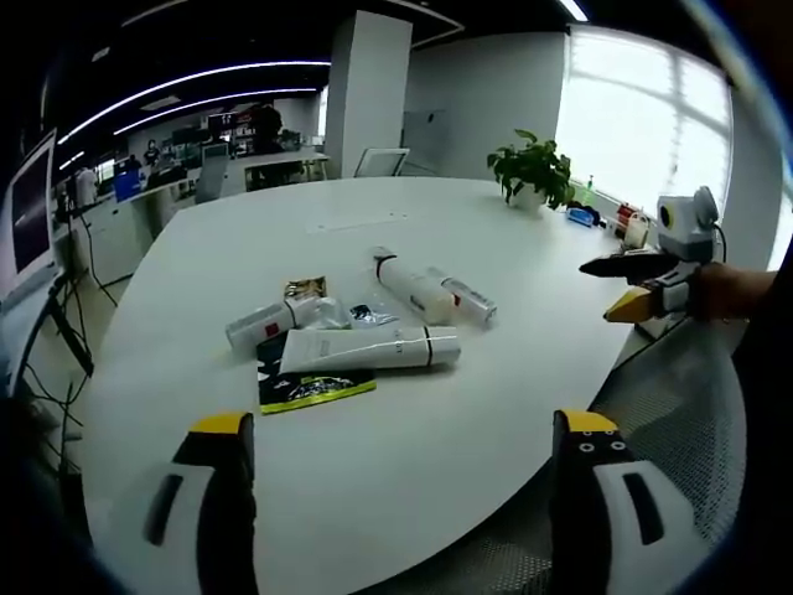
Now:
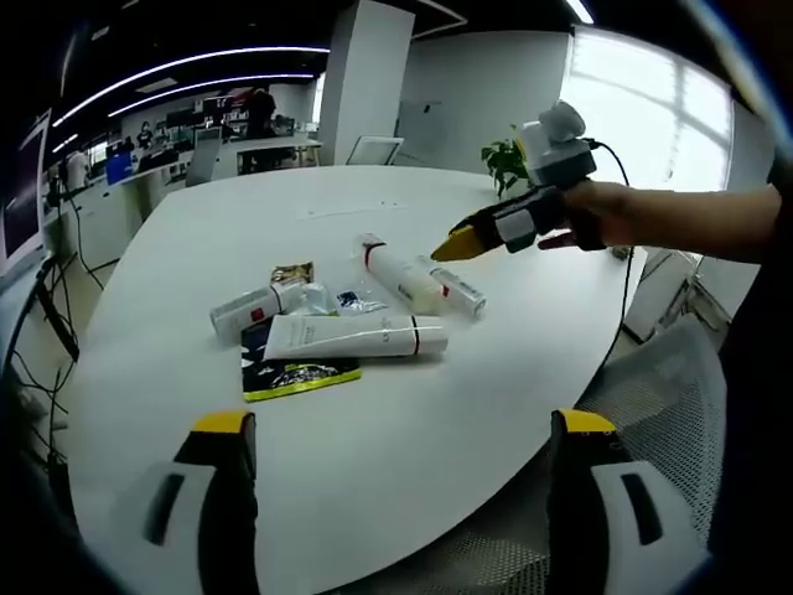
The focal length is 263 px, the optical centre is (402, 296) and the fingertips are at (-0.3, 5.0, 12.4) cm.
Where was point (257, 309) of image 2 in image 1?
[271, 324]
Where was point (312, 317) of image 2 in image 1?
[326, 331]
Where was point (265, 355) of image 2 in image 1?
[281, 368]
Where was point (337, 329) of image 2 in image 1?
[351, 341]
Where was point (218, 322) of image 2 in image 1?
[234, 338]
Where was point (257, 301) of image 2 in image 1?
[271, 317]
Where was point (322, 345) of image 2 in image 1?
[337, 357]
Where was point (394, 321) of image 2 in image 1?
[407, 332]
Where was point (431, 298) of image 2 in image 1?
[443, 308]
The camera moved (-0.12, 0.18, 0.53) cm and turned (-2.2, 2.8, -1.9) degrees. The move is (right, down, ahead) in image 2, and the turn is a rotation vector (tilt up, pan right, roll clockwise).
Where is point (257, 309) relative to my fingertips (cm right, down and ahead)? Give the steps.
Same point in image 1: (271, 324)
Lens distortion: too large to triangulate
Depth by eye ≈ 25.8 cm
Right of the camera ≈ -16.0 cm
Down from the camera ≈ 1.4 cm
From the fingertips = (right, down, depth) - fingertips = (-16.0, 1.4, 25.8) - (-0.3, 5.0, 12.4) = (-15.7, -3.6, 13.4) cm
Between the fingers? no
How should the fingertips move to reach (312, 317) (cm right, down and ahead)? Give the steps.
Same point in image 1: (326, 331)
Lens distortion: small
Corrected for the turn = (326, 331) rotated by (2.2, -2.8, 1.9) degrees = (311, 318)
Disparity in x = 311 - 312 = -1 px, too small to triangulate
Depth by eye ≈ 27.5 cm
Right of the camera ≈ -9.8 cm
Down from the camera ≈ 2.3 cm
From the fingertips = (right, down, depth) - fingertips = (-9.8, 2.3, 27.5) - (-0.3, 5.0, 12.4) = (-9.5, -2.7, 15.1) cm
Between the fingers? no
